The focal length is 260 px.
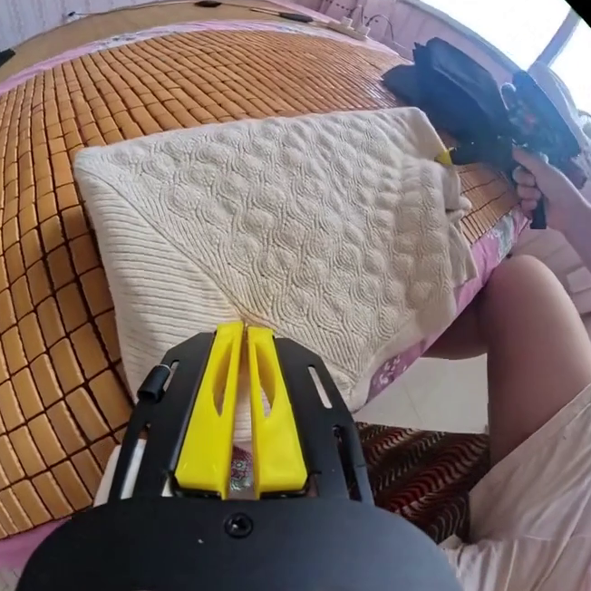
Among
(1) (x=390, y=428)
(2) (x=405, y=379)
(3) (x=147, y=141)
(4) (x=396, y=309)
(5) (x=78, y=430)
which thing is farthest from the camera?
(2) (x=405, y=379)

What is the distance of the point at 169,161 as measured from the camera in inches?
6.84

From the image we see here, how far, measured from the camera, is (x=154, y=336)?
15.0 cm

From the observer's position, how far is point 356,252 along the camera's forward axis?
24.6cm

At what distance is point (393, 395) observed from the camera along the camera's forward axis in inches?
33.71

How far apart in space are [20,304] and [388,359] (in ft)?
1.202

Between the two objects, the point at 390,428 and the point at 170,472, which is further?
the point at 390,428

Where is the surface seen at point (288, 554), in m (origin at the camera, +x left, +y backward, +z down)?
(-0.001, -0.035, 0.052)

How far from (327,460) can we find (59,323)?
0.217 meters

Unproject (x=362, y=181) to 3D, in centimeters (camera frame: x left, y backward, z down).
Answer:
(-7.7, -26.9, -12.6)

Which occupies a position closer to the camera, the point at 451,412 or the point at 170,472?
the point at 170,472

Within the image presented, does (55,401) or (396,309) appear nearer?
(55,401)

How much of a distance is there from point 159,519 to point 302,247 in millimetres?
203

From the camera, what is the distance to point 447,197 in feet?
1.082

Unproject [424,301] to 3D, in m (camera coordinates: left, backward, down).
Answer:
(-0.145, -0.271, 0.004)

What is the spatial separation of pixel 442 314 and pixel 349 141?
0.228 meters

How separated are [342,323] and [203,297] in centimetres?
11.8

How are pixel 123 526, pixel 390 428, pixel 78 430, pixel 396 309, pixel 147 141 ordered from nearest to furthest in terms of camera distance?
pixel 123 526 < pixel 78 430 < pixel 147 141 < pixel 396 309 < pixel 390 428

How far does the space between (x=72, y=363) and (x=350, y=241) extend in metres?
0.265

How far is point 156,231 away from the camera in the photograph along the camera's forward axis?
16.1 cm

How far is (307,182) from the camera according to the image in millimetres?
233

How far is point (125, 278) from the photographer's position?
143 millimetres

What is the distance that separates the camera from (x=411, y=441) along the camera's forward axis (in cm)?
44.4
